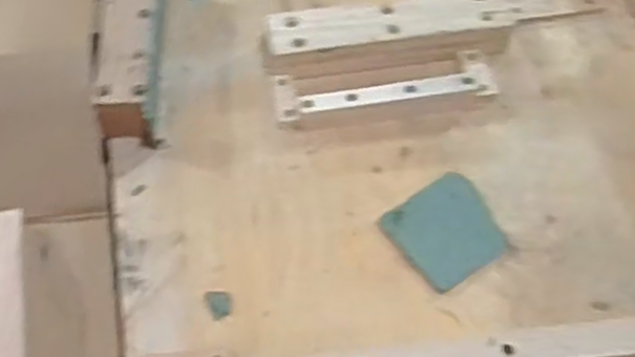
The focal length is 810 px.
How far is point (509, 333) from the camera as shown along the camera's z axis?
671 millimetres

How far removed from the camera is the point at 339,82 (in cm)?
81.8

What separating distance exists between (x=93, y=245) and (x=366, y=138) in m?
0.284

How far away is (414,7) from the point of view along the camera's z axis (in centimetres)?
84.0

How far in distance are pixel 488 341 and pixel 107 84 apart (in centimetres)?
41.0

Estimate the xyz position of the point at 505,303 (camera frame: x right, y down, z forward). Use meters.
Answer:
(0.162, 0.109, 0.722)

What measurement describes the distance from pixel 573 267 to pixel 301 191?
10.02 inches

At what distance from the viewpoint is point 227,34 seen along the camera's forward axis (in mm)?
867

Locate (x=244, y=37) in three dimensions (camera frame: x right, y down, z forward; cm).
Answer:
(-7.9, -15.1, 86.5)

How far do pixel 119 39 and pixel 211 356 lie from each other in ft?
1.051

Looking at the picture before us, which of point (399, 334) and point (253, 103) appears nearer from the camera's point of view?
point (399, 334)

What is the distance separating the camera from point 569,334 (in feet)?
2.238

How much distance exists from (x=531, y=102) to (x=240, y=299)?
36.1 cm

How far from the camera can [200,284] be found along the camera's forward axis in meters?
0.721

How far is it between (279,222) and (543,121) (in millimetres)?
288

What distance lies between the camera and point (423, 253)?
2.432 feet

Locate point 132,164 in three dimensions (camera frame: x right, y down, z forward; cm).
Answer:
(-17.9, -1.4, 78.0)

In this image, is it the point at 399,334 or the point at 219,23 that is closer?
the point at 399,334

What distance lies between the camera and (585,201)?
2.589 feet

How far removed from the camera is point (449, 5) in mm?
841

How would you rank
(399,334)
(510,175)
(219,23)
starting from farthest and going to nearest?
(219,23) > (510,175) > (399,334)

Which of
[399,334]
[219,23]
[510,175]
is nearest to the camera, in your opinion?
[399,334]

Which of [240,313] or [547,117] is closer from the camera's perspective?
[240,313]
